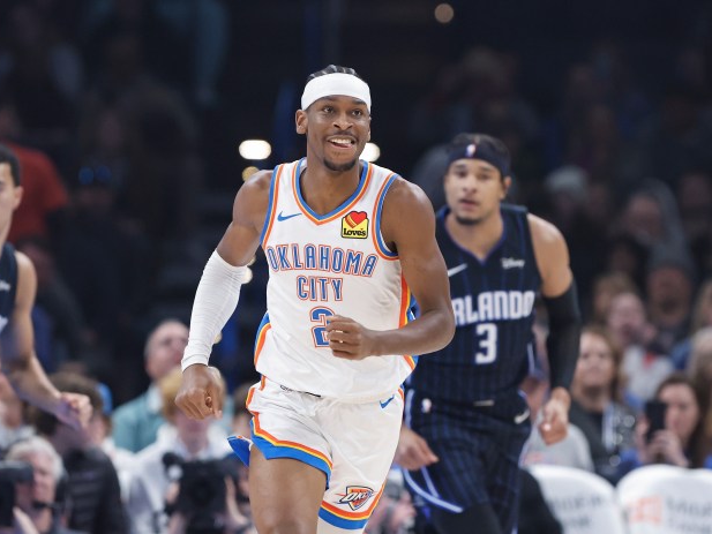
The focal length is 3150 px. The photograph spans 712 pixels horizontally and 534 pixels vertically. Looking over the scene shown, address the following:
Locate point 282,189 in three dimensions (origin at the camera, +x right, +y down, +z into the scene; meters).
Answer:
(-0.28, -0.29, 11.84)

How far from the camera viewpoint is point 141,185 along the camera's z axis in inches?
961

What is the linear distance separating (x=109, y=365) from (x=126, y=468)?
482 cm

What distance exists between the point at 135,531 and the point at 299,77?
33.8 feet

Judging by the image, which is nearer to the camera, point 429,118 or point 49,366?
point 49,366

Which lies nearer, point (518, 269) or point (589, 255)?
point (518, 269)

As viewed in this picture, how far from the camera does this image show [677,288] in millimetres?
23743

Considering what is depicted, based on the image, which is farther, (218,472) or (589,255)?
(589,255)

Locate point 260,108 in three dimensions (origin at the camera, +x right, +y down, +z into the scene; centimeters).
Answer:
(-83, -136, 2714)

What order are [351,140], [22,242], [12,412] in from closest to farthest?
[351,140], [12,412], [22,242]

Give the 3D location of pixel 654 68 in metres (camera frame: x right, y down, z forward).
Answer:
(2.75, -1.83, 28.98)

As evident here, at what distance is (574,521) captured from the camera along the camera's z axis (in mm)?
17434

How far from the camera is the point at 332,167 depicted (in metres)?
11.6

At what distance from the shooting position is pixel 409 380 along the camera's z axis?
579 inches

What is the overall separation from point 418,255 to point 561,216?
13636 millimetres

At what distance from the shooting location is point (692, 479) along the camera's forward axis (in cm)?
1778

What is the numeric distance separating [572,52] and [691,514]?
36.7 ft

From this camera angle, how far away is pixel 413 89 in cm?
2764

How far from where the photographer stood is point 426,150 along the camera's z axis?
2608 centimetres

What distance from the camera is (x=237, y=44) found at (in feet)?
90.6

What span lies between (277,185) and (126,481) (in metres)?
5.58

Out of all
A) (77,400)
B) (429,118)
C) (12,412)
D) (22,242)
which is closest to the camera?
(77,400)

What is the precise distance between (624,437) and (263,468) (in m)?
8.63
